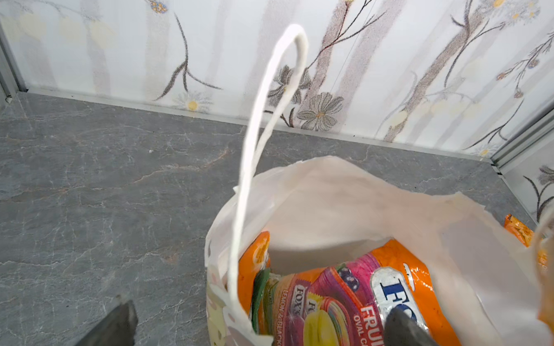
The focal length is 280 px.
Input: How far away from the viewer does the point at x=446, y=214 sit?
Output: It's about 24.4 centimetres away.
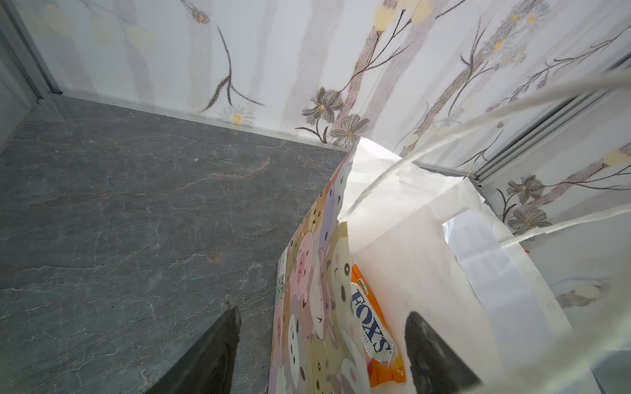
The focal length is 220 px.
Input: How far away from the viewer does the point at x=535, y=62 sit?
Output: It's about 53.2 centimetres away.
